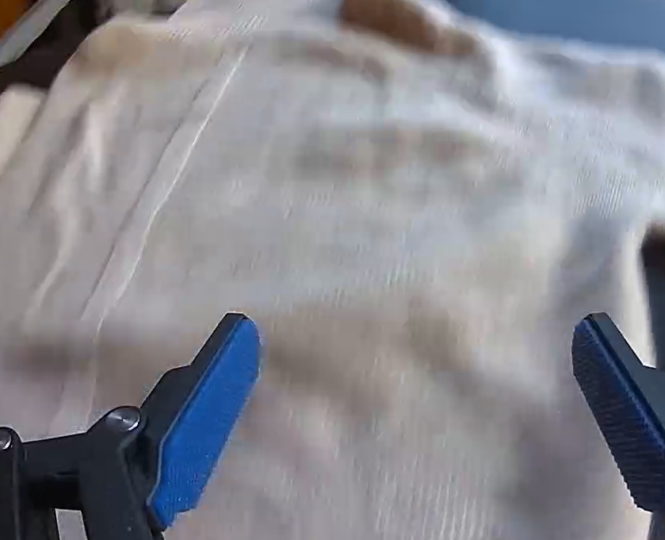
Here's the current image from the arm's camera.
How far away from the viewer does the surface at 345,424 sit?
Options: 6.4 in | 28.3 in | 3.0 in | 13.4 in
=> 6.4 in
How far away from the viewer does the surface at 306,322 sit?
Options: 7.2 in | 63.0 in | 30.6 in | 14.8 in
=> 7.2 in
How far away from the viewer does the surface at 215,153 sit?
Options: 6.6 in | 15.5 in | 10.1 in | 23.7 in
=> 10.1 in
